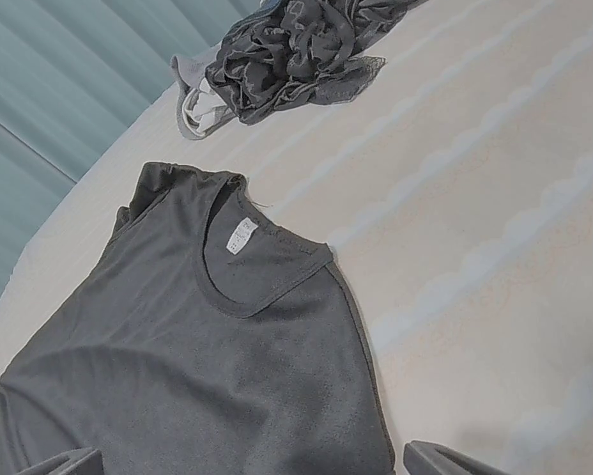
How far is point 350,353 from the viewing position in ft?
0.523

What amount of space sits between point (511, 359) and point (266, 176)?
258 millimetres

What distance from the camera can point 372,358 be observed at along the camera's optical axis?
0.515ft

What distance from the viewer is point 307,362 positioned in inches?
6.62

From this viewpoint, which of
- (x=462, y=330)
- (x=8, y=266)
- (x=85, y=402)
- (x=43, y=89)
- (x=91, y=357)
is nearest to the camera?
(x=462, y=330)

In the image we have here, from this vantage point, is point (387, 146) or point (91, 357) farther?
point (91, 357)

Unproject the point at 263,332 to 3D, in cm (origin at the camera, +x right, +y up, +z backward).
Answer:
(-2.0, -5.9, -20.0)

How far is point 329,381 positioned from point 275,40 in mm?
418

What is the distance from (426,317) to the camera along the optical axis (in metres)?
0.157

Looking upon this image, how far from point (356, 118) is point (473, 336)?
8.79 inches

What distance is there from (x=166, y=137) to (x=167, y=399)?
60.9cm

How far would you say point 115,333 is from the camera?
29.1cm

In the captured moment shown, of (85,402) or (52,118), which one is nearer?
(85,402)

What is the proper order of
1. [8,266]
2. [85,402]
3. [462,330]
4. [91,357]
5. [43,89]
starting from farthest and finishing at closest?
[8,266]
[43,89]
[91,357]
[85,402]
[462,330]

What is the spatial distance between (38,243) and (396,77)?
137.0 cm

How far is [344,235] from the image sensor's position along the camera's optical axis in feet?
0.728

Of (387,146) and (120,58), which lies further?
(120,58)

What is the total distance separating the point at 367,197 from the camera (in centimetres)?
23.2

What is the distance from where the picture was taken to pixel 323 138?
31.1 centimetres

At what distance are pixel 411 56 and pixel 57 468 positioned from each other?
400mm

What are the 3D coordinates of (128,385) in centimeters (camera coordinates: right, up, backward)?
(-13.7, -12.1, -23.2)

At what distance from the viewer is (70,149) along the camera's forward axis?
1454 mm

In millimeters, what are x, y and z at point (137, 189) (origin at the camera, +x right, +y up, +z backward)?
(-209, 69, -410)
